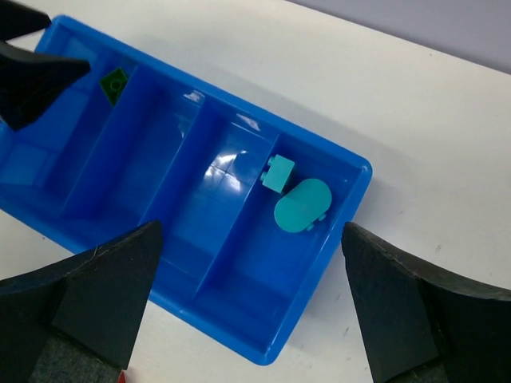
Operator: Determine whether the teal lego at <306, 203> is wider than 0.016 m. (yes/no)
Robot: Yes
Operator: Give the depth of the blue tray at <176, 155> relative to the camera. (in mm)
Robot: About 311 mm
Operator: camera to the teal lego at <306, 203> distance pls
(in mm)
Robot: About 315 mm
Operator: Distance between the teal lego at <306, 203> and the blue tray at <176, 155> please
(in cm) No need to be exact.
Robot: About 14 cm
